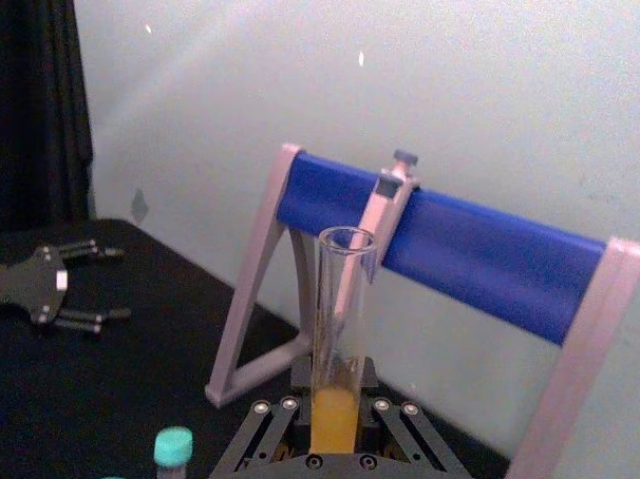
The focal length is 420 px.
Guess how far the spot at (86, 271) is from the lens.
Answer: 65.6 centimeters.
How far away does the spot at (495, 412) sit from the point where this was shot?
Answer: 43.2 centimeters.
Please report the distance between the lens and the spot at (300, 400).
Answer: 13.9 centimeters.
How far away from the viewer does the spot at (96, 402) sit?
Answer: 41.5 centimeters.
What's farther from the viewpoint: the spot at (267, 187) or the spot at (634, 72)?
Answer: The spot at (267, 187).
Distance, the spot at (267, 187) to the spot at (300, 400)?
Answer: 28.7 centimeters.
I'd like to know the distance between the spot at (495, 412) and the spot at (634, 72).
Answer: 33.1 centimeters.
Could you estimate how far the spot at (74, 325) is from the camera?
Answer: 34.9 centimeters.
